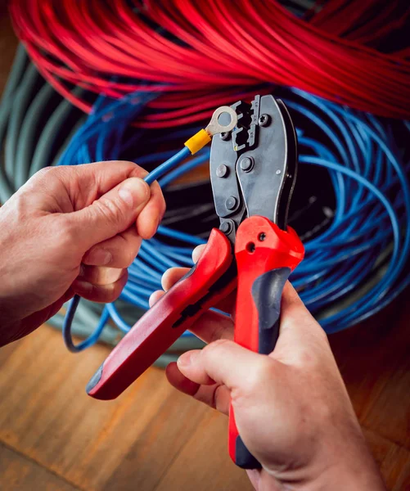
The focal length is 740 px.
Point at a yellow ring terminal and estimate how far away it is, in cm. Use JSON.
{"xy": [212, 129], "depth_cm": 41.6}
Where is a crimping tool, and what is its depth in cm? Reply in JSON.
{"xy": [227, 252], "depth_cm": 41.7}
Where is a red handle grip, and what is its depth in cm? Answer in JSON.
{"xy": [260, 297], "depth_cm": 39.8}
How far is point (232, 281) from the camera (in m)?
0.431
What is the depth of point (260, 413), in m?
0.369
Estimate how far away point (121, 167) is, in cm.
45.0
